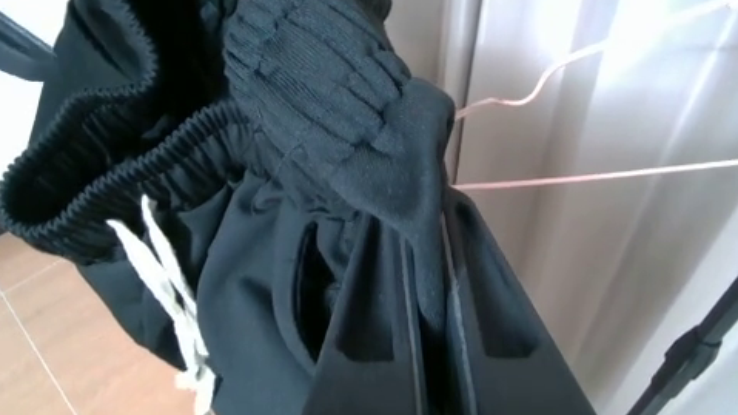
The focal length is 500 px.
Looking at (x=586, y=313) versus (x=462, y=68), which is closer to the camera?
(x=462, y=68)

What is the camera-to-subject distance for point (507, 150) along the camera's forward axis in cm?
90.6

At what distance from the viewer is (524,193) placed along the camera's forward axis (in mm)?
960

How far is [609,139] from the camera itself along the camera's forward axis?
29.03 inches

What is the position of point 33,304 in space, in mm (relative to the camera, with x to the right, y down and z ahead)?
(-1038, 301, 1528)

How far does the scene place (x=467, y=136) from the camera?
0.900 m

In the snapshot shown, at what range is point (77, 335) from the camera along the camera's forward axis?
1.455 m

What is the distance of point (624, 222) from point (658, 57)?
0.318 meters

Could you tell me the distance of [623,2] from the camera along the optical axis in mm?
612

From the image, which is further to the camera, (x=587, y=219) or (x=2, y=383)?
(x=2, y=383)

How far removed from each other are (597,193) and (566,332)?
1.305ft

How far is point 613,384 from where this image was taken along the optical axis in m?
0.986

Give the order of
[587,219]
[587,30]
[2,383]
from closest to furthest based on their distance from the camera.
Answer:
[587,30] < [587,219] < [2,383]

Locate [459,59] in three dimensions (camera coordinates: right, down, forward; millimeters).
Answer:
(150, -243, 824)

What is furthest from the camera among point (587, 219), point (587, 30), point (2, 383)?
point (2, 383)

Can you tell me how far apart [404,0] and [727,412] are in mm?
925

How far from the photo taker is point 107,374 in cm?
136.6

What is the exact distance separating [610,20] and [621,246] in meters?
0.426

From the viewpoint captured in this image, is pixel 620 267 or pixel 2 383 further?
pixel 2 383

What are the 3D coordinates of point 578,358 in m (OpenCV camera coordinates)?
(0.485, 0.350, 1.123)

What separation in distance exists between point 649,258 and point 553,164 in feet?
0.746

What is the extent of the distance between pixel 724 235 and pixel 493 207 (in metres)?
0.411

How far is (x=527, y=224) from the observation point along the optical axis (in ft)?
3.286
